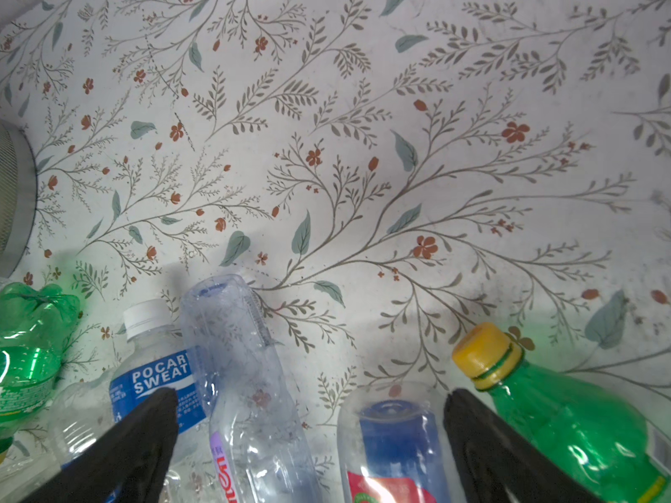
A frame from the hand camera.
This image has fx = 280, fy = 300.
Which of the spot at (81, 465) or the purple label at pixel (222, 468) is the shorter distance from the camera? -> the spot at (81, 465)
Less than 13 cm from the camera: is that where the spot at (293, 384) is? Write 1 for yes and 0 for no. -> 0
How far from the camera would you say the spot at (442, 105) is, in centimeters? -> 20.9 cm
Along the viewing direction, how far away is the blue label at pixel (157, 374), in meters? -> 0.178 m
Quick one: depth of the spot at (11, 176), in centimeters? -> 27.6 cm
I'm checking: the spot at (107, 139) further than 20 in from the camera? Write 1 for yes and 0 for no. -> 0
